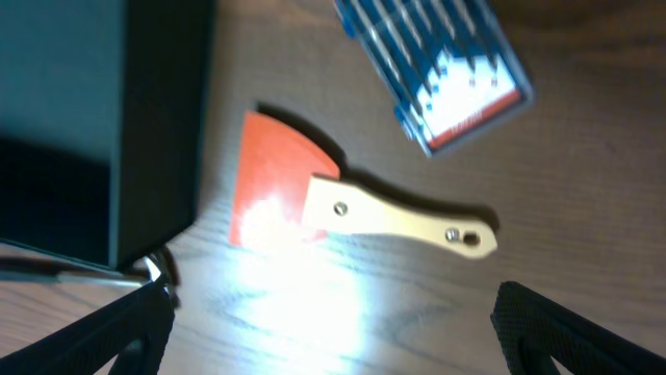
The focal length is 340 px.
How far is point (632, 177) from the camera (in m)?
0.213
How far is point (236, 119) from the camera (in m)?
0.241
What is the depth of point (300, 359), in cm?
28.0
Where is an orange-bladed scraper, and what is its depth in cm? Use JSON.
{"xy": [295, 203], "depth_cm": 23.6}
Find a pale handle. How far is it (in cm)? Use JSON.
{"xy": [343, 209], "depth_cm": 23.1}
